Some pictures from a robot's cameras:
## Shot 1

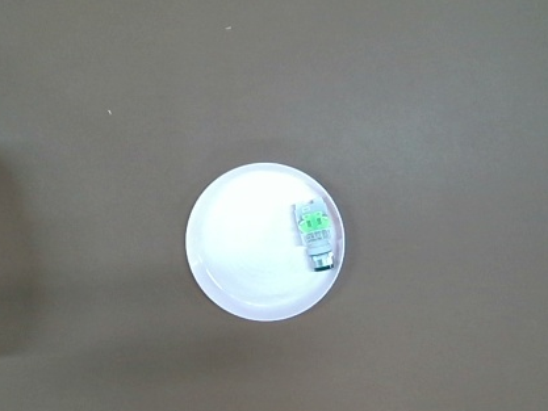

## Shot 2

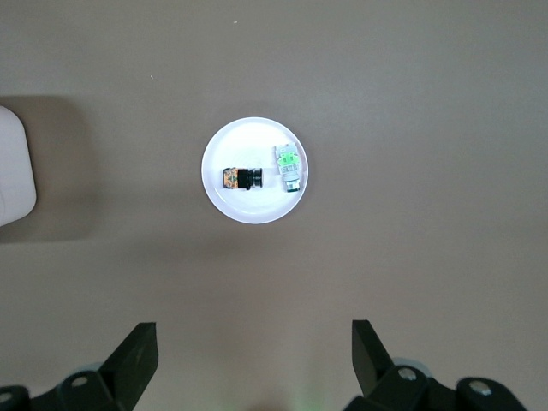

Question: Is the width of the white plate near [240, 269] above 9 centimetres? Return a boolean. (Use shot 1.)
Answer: true

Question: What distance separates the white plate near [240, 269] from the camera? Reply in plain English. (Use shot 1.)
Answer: Roughly 60.8 centimetres from the viewpoint.

